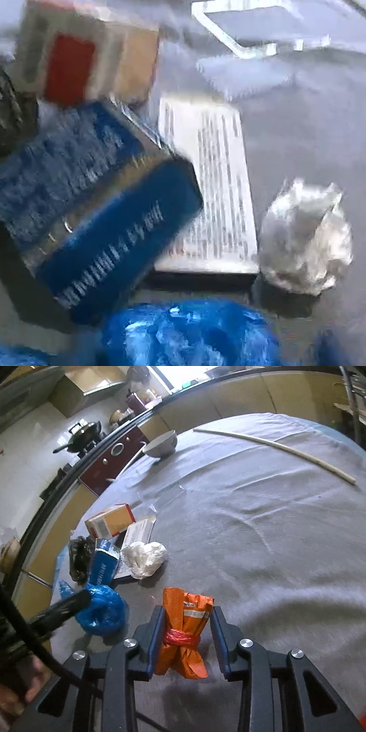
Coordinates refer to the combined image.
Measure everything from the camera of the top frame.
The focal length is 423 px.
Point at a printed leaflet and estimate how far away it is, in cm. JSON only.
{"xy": [216, 180], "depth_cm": 19.7}
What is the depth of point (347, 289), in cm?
20.0
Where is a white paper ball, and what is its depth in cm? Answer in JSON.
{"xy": [305, 235], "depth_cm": 16.8}
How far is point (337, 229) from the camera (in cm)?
18.4
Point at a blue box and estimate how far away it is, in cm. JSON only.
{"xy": [96, 208], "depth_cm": 14.2}
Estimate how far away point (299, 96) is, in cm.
27.7
